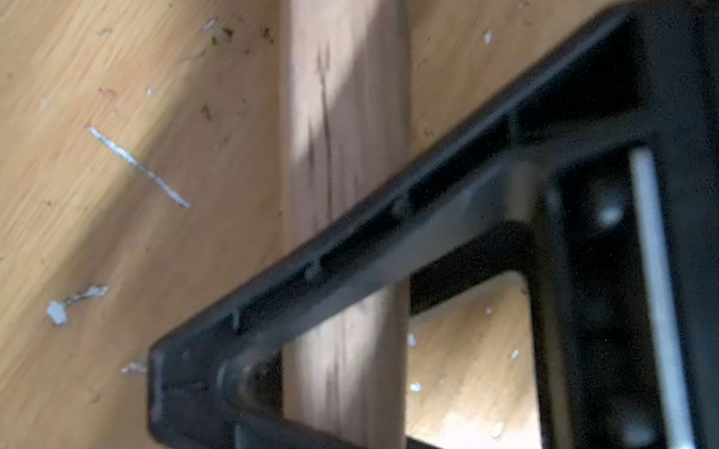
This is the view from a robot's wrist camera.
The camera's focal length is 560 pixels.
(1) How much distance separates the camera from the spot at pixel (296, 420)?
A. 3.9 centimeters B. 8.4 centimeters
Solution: B. 8.4 centimeters
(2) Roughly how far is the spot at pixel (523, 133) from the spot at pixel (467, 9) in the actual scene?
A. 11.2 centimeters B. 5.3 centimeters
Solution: A. 11.2 centimeters
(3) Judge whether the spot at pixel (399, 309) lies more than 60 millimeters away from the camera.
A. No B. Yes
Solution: B. Yes
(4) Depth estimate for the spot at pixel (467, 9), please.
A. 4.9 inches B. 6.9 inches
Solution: B. 6.9 inches
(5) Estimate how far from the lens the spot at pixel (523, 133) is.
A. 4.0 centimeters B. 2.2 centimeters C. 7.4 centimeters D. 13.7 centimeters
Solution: C. 7.4 centimeters
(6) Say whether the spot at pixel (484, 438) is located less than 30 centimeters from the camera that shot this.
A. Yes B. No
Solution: A. Yes
